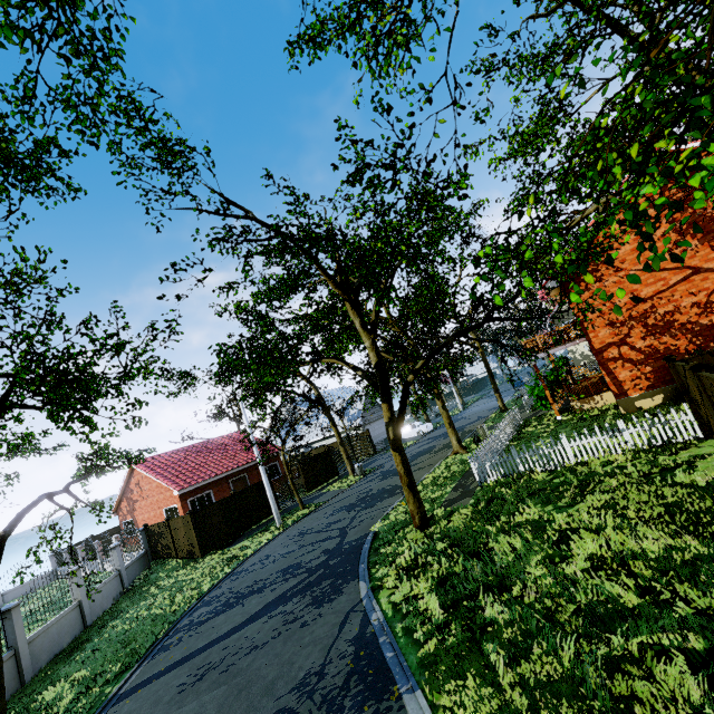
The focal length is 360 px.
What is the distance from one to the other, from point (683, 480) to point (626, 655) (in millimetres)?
5898

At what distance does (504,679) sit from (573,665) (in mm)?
996

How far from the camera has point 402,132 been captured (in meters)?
7.32

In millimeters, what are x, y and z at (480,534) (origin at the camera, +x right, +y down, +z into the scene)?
(3332, 4809, 9648)

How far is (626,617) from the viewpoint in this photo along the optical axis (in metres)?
5.41

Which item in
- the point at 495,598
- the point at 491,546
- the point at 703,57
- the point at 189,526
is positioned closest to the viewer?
the point at 703,57

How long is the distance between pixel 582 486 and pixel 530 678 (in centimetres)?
667

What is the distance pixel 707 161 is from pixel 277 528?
22.1 m

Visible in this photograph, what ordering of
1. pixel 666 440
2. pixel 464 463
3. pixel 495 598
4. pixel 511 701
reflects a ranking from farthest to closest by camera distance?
1. pixel 464 463
2. pixel 666 440
3. pixel 495 598
4. pixel 511 701

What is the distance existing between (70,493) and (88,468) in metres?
3.38

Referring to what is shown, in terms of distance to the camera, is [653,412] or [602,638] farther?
[653,412]

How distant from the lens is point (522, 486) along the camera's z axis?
12.4m

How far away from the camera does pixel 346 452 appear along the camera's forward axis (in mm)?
28516

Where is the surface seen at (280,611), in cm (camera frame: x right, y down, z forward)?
(-219, 729, 1021)

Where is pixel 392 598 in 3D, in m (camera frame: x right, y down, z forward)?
(0.84, 5.76, 8.52)

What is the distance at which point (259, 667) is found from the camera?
7.94 metres

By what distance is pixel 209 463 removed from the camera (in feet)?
95.4

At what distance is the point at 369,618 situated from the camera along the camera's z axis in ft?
27.1

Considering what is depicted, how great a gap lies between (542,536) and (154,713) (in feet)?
31.3

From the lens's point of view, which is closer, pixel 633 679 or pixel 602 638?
pixel 633 679

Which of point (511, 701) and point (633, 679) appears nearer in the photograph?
point (633, 679)

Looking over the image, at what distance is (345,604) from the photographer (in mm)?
9305

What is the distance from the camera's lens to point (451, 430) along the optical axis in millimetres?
22109
